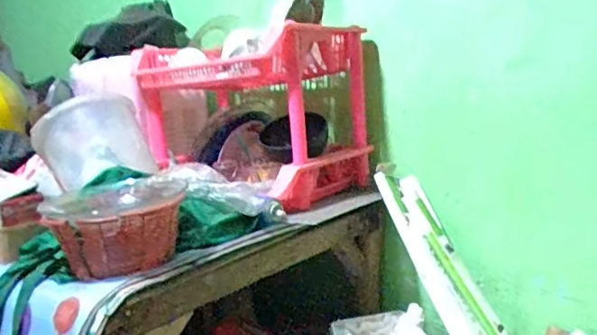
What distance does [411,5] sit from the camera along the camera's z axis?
1.051m

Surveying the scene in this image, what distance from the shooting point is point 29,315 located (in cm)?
73.1

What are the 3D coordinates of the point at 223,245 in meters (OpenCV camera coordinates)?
(-0.119, 0.123, 0.836)

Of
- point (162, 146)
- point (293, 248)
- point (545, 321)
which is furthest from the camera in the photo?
point (162, 146)

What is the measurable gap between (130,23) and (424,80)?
68.2 centimetres

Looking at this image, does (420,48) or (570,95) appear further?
(420,48)

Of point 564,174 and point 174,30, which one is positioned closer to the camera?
point 564,174

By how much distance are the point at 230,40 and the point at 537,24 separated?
609mm

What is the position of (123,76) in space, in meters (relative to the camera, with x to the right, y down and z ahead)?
(-0.413, -0.214, 1.248)

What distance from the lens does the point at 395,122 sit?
1.136 m

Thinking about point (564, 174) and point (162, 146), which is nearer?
point (564, 174)

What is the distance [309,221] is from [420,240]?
23.9 centimetres

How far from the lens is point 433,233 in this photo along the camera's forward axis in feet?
3.456

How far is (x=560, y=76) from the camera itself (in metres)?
0.947

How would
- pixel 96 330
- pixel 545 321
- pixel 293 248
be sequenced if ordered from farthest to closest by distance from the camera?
pixel 545 321 > pixel 293 248 > pixel 96 330

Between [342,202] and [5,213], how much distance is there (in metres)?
0.605

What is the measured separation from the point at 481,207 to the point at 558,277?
192 mm

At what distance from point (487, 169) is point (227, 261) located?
1.825ft

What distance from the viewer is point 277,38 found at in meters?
0.955

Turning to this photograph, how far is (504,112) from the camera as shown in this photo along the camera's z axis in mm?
1007

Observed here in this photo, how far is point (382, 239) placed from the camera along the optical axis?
120.3 centimetres

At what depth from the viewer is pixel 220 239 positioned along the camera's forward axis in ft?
2.761

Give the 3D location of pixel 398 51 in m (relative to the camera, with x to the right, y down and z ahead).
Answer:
(0.207, -0.241, 1.098)
